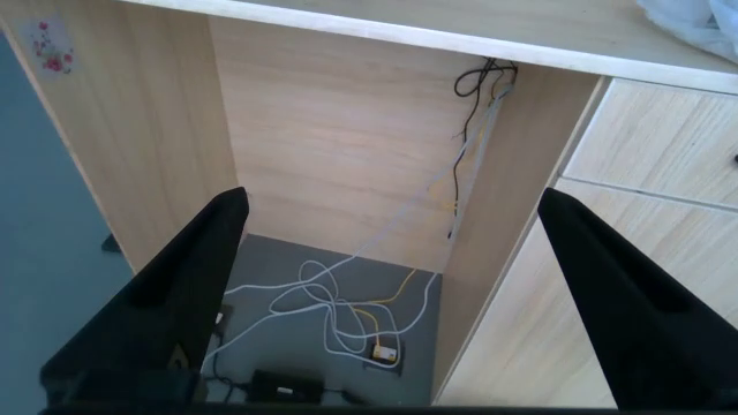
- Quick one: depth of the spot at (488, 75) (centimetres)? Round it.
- The spot at (488, 75) appears at a camera distance of 85 cm.
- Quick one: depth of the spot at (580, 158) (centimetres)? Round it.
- The spot at (580, 158) appears at a camera distance of 45 cm.
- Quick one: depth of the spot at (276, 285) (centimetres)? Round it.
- The spot at (276, 285) appears at a camera distance of 125 cm.
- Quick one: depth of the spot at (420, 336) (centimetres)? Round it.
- The spot at (420, 336) appears at a camera distance of 115 cm.
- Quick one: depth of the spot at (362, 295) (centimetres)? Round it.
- The spot at (362, 295) appears at a camera distance of 123 cm.
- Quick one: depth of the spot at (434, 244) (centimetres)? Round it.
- The spot at (434, 244) appears at a camera distance of 123 cm.
